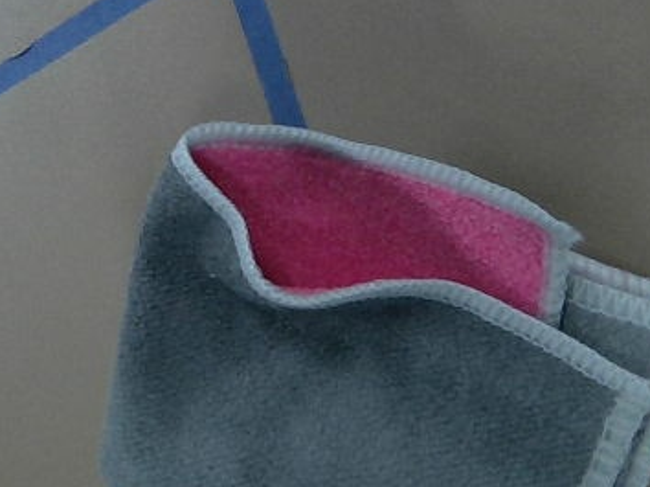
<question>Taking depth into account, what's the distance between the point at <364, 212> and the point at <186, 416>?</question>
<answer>0.081 m</answer>
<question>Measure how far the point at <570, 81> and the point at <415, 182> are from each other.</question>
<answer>0.043 m</answer>
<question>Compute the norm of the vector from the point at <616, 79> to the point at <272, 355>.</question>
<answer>0.110 m</answer>
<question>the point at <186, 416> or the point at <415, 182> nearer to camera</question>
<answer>the point at <415, 182></answer>
